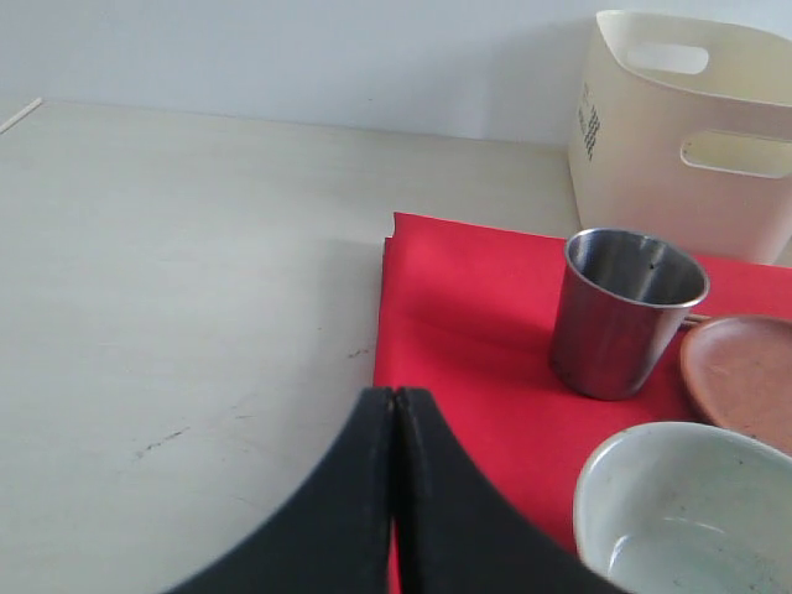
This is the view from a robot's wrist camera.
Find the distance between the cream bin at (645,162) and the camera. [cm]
Roughly 45 centimeters.
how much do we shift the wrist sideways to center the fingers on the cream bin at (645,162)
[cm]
18 centimeters right.
